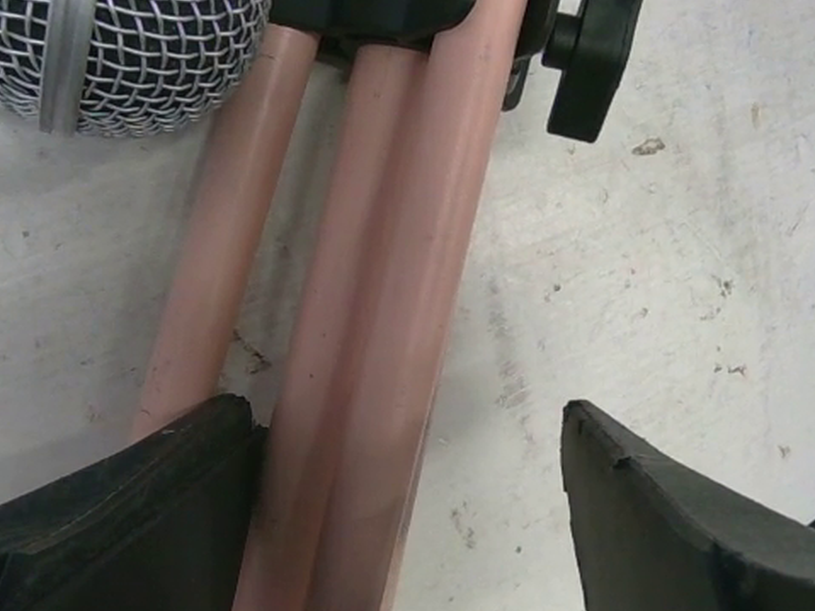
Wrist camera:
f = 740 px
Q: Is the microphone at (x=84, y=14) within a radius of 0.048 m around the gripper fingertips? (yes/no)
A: no
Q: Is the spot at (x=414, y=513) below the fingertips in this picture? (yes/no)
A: yes
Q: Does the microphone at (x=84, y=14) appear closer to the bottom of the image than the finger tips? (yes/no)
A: no
